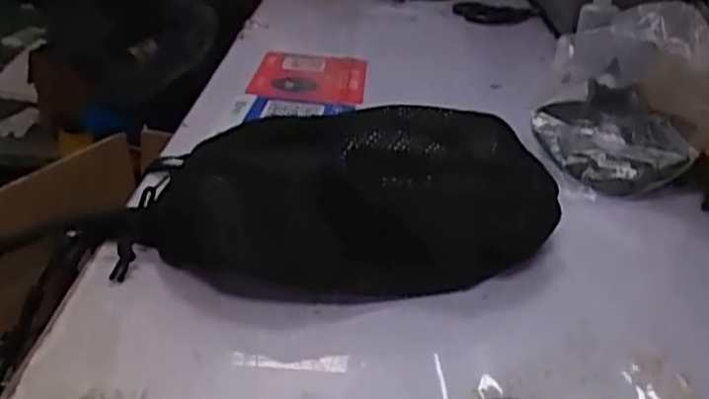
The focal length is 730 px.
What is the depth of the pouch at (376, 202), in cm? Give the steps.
Edges: (140, 229), (559, 189)
Real size ~ 26.6 cm
Size in the image = sqrt((559 - 140)**2 + (229 - 189)**2) = 421 px
Distance from the camera = focal length * real size / size in the image = 730 * 26.6 / 421 = 46.1 cm
